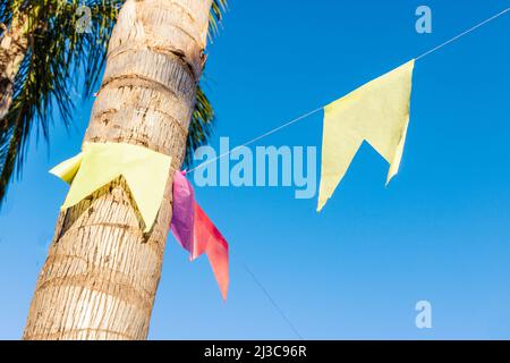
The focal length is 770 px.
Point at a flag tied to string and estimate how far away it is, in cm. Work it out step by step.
Location: (366, 125)
Edges: (317, 210), (414, 61)
Apparent size = sqrt((414 - 317)^2 + (210 - 61)^2) = 178 px
Real size: about 31.0 cm
Depth = focal length * real size / apparent size = 770 * 31.0 / 178 = 134.1 cm
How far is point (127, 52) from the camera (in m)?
1.079
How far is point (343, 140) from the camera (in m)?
1.322
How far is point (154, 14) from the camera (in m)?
1.096
